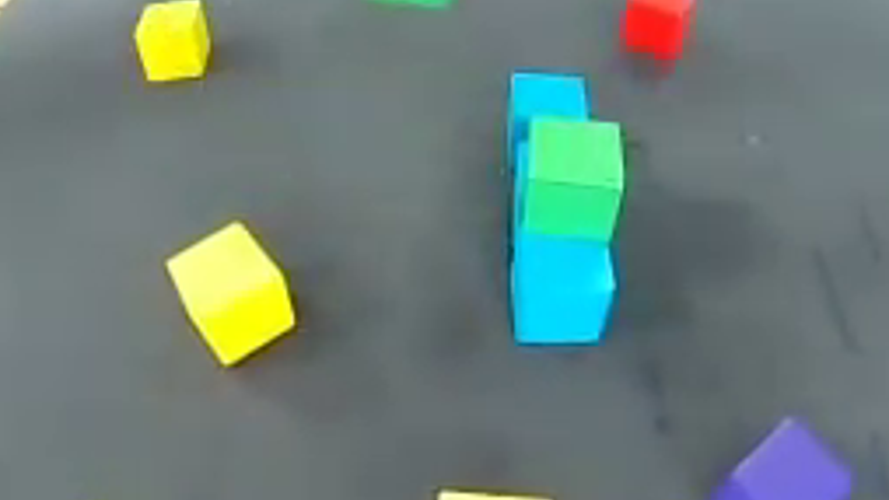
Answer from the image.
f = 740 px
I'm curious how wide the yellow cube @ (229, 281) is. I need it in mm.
Around 33 mm across.
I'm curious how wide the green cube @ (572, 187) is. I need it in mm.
Around 32 mm across.
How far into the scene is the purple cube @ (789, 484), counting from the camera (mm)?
The purple cube @ (789, 484) sits about 184 mm away.
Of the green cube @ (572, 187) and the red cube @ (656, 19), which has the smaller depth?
The green cube is in front.
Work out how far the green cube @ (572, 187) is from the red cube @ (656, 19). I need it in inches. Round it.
Straight line: 7 in.
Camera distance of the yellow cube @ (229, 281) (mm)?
237 mm, roughly.
